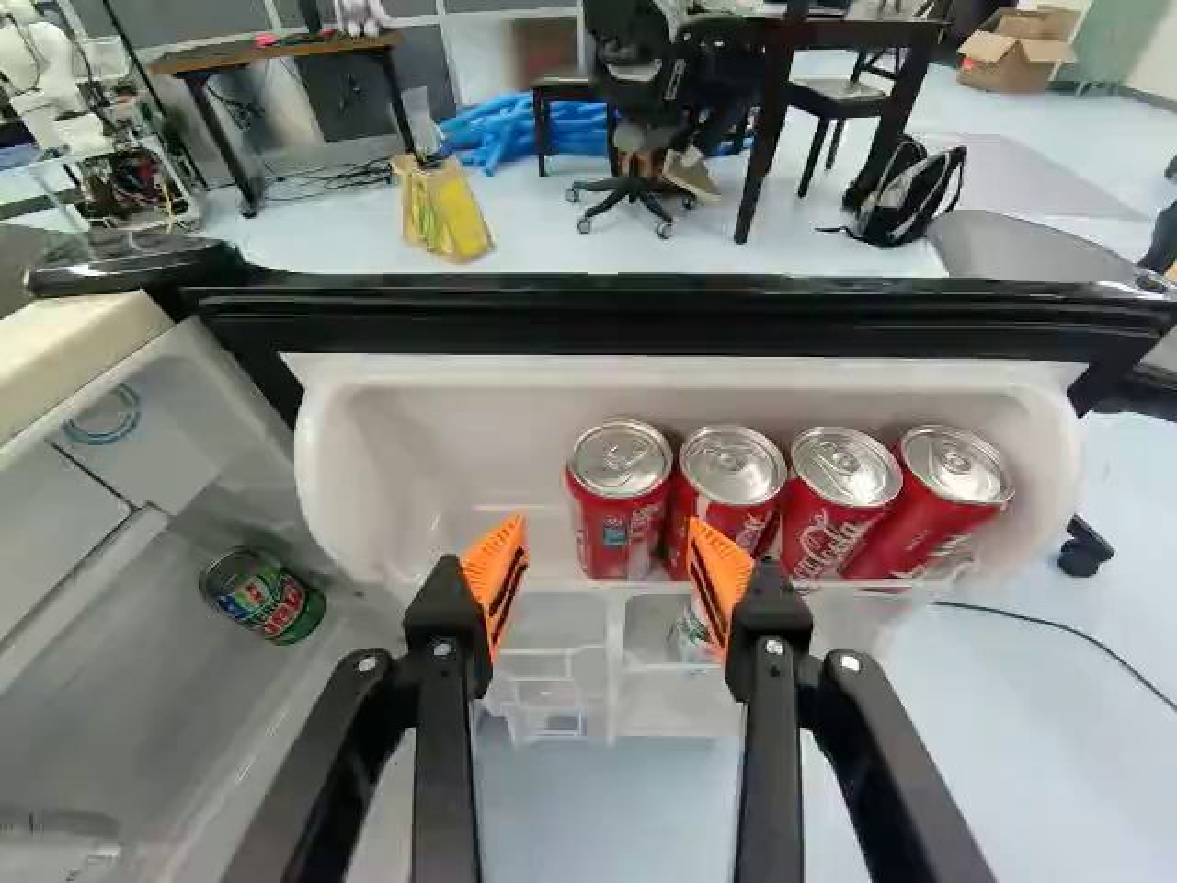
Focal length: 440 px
the dark can @ (247, 584) size along longest axis (cm): 12
range to the fridge (cm): 26
depth of the dark can @ (247, 584) (cm): 40
